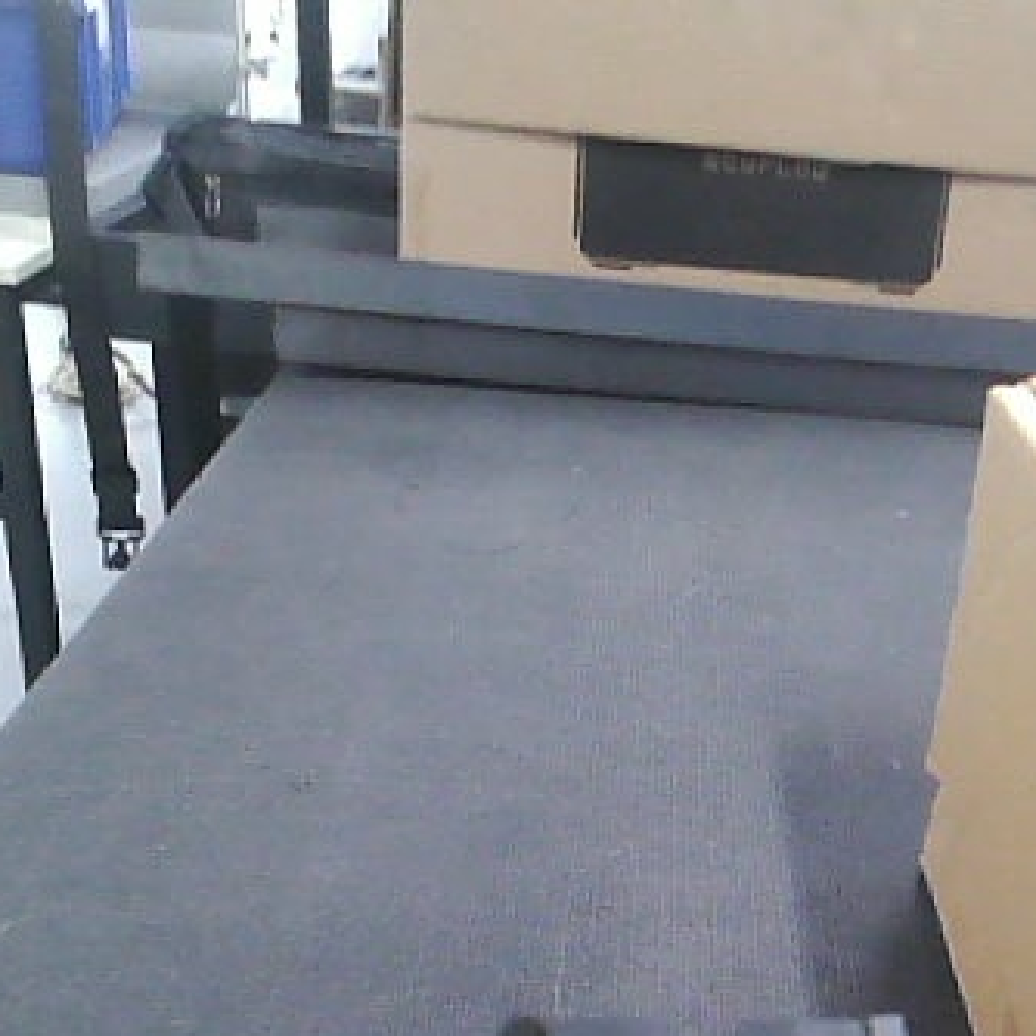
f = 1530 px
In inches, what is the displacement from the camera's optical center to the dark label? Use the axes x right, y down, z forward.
(-0.6, -12.3, 39.9)

